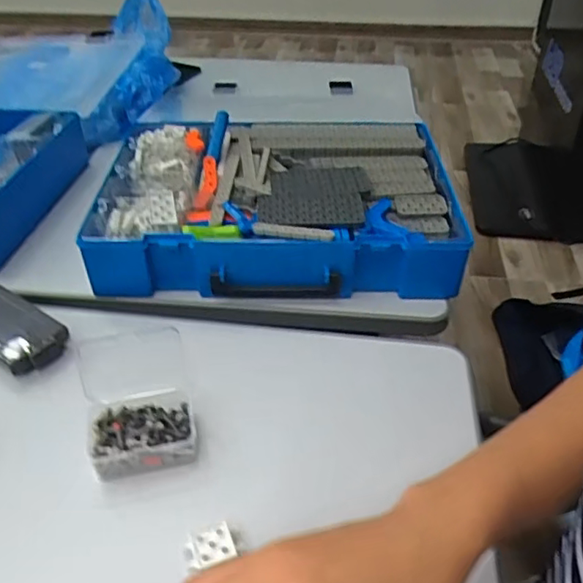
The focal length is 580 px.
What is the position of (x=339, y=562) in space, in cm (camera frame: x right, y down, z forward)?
(2.0, 11.6, 24.8)

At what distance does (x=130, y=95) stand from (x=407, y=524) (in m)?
0.722

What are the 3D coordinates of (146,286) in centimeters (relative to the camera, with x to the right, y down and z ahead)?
(-13.9, -0.5, 56.2)

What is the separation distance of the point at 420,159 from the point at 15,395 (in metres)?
0.463

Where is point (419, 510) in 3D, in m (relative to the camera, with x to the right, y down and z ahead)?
(0.063, 0.109, 0.289)

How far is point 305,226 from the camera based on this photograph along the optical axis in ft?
1.744

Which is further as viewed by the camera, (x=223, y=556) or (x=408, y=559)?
(x=223, y=556)

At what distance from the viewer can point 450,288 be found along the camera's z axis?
550 millimetres

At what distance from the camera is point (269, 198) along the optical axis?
22.39 inches

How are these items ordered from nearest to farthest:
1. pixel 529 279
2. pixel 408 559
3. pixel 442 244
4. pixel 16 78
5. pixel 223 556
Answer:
1. pixel 408 559
2. pixel 223 556
3. pixel 442 244
4. pixel 16 78
5. pixel 529 279

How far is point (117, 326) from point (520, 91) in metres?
2.407

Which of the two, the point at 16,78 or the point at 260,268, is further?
the point at 16,78

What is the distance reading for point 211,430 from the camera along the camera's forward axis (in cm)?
44.7

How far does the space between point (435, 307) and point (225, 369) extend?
0.210 meters

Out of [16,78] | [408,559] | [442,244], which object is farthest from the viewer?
[16,78]

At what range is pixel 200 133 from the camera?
691 mm

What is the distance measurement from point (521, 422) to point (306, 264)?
0.768 feet

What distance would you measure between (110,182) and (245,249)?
20.4cm

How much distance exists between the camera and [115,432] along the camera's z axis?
0.420 metres

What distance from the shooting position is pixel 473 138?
2162mm

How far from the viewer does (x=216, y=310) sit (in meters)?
0.556

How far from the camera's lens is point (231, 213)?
0.559 metres

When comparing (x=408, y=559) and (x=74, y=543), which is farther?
(x=74, y=543)
